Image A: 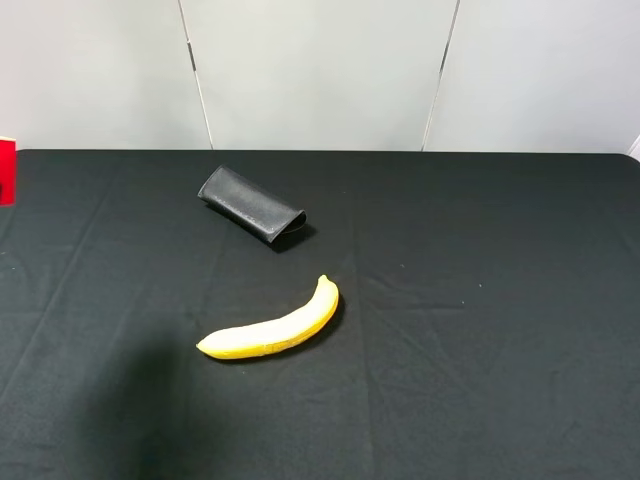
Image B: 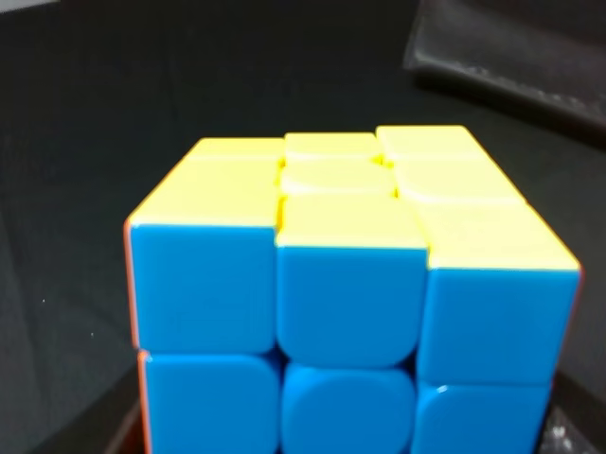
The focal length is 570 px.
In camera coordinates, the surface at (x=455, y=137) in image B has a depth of 11.5 centimetres.
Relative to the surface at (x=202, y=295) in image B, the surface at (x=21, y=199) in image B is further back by 33.1 centimetres.
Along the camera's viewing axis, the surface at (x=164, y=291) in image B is 7.4 centimetres out.
